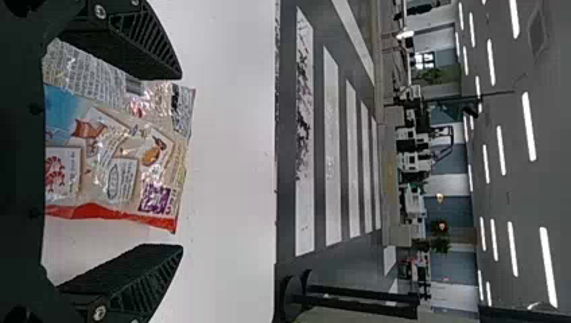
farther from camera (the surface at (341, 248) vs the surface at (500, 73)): The surface at (500, 73).
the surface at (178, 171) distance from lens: 0.29 meters.
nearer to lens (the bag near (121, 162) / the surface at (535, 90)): The bag near (121, 162).
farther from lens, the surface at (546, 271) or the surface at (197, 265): The surface at (546, 271).
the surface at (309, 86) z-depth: 2.87 meters.
